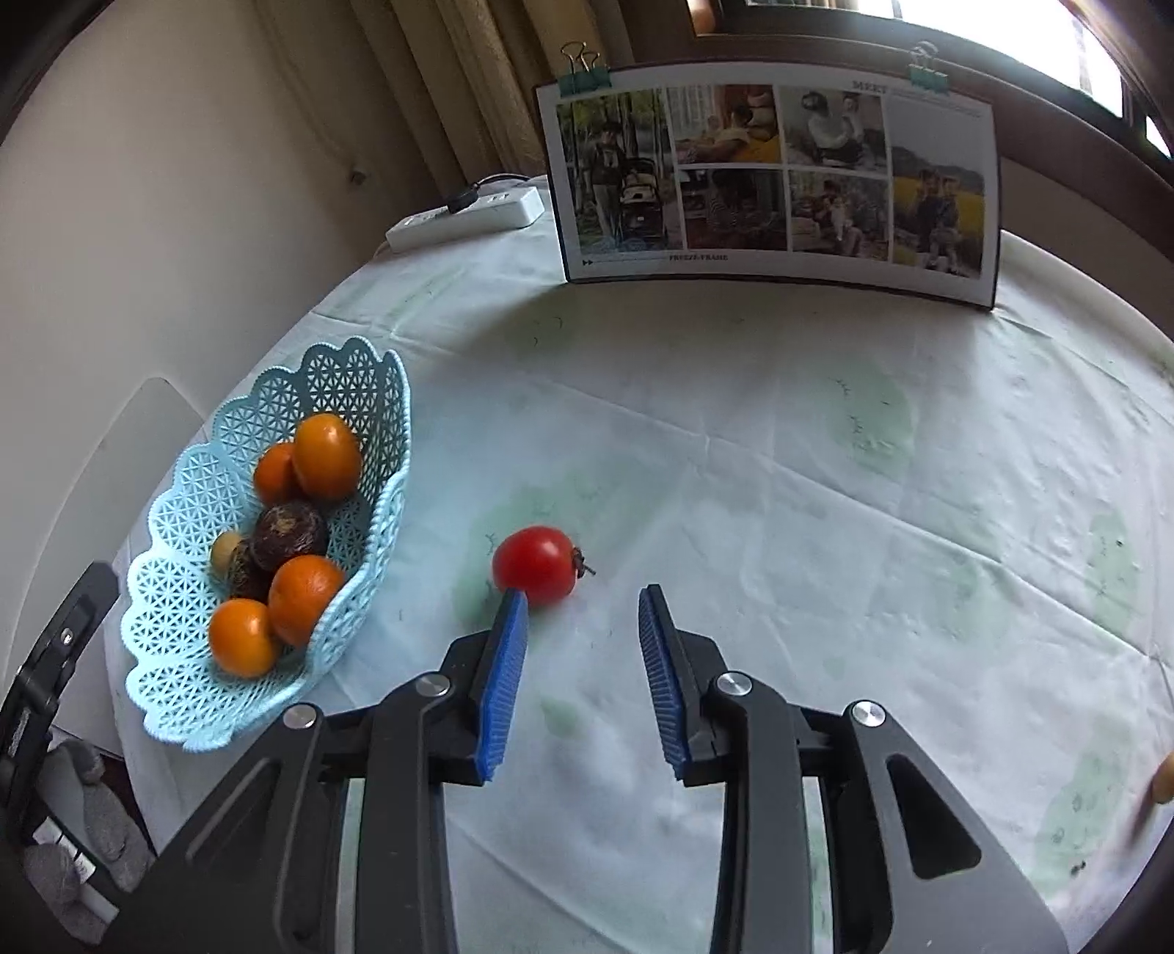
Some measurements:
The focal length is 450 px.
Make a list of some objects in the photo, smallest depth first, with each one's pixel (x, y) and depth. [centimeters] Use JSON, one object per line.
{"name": "orange fruit", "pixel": [241, 641], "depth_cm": 14.3}
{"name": "red tomato", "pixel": [542, 563], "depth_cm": 14.4}
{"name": "orange fruit", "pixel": [302, 588], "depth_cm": 14.6}
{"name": "brown round object", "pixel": [244, 579], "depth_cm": 17.0}
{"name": "brown round object", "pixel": [282, 533], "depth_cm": 17.3}
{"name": "brown round object", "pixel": [221, 550], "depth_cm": 18.7}
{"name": "orange fruit", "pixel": [327, 461], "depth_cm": 19.0}
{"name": "orange fruit", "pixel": [275, 478], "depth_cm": 19.8}
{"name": "white power strip", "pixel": [513, 208], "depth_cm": 36.6}

